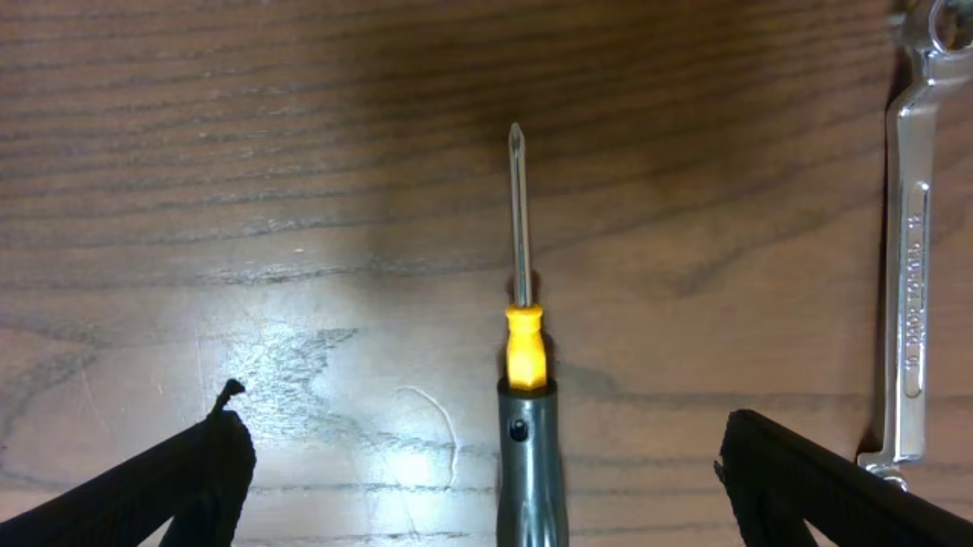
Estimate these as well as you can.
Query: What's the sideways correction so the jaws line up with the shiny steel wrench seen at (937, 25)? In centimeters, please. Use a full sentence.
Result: In the left-right direction, the shiny steel wrench seen at (937, 25) is displaced from the claw by 12.0 cm right.
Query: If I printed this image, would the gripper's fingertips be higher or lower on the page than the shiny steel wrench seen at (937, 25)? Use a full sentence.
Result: In the image, the gripper's fingertips appear lower than the shiny steel wrench seen at (937, 25).
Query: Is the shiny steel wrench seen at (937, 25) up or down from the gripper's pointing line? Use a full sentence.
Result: To aim directly at the shiny steel wrench seen at (937, 25), the end effector must shift, in its own frame, up.
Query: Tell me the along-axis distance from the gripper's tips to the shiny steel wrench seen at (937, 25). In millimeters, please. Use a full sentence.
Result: Counting only the direction the gripper points, the shiny steel wrench seen at (937, 25) is ahead of the jaw tips by 74 mm.
